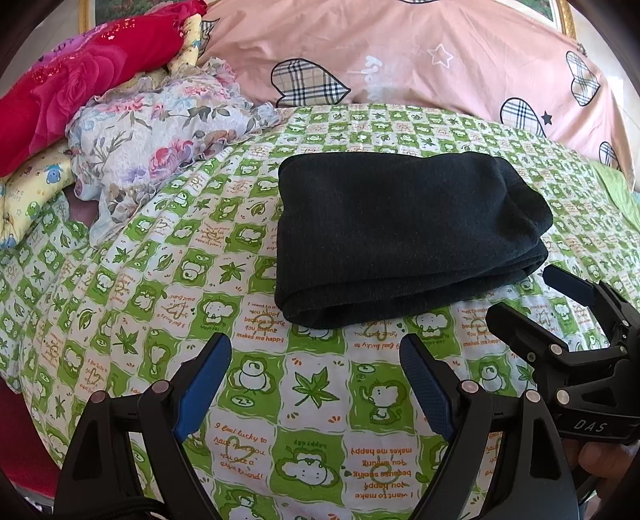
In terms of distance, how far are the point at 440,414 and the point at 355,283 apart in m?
0.086

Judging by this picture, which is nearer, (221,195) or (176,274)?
(176,274)

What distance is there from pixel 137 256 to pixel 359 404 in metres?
0.272

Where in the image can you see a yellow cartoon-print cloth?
(28,199)

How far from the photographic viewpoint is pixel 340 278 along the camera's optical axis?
13.7 cm

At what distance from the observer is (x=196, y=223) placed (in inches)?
10.65

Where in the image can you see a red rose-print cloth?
(72, 92)

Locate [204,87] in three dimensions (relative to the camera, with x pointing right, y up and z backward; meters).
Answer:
(-0.237, 0.389, -0.384)

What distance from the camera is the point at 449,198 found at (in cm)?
16.8

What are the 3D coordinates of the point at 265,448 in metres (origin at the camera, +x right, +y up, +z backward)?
(-0.029, -0.104, -0.113)

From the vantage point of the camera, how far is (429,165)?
0.187m

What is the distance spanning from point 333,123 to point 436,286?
41.4 centimetres

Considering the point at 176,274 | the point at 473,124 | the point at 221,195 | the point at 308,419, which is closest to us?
the point at 308,419

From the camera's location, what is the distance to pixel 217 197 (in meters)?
0.308

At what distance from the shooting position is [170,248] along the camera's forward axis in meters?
0.246

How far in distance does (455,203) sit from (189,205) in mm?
315

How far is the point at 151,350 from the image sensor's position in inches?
6.28

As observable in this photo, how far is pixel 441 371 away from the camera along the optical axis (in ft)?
0.252

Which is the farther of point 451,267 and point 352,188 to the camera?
point 352,188

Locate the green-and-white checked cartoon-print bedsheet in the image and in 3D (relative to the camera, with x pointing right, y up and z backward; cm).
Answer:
(312, 388), at (-0.1, -7.4, -14.1)
